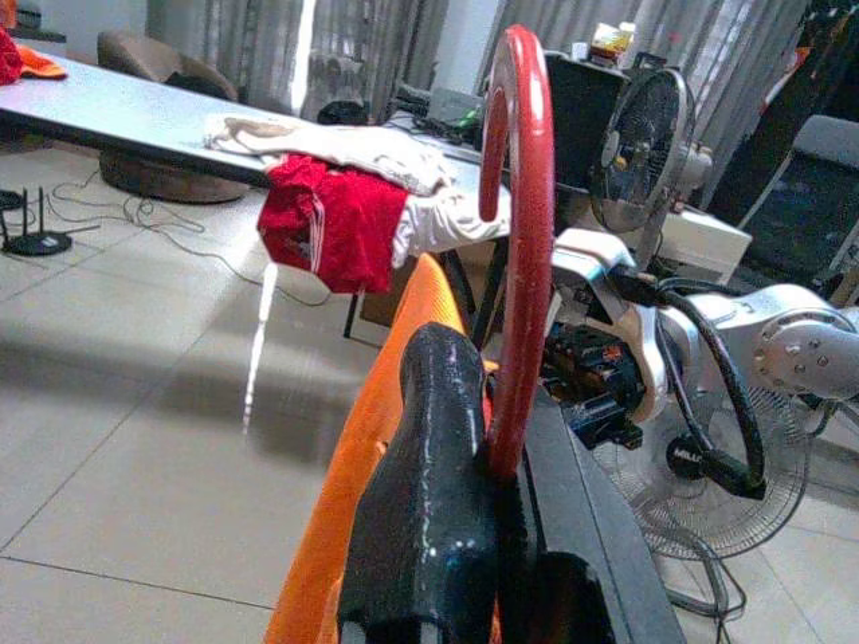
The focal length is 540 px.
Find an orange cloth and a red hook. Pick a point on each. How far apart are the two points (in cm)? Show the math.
Orange cloth: at (36, 66), depth ≈ 98.5 cm
Red hook: at (520, 99), depth ≈ 6.1 cm
Difference across the image ≈ 86.1 cm
Depth difference = 98.5 - 6.1 = 92.4 cm
Distance = sqrt(difference across the image^2 + depth difference^2) = sqrt(86.1^2 + 92.4^2) = 126.3 cm
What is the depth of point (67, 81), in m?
1.032
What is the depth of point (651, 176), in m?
1.338
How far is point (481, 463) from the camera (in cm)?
6.6
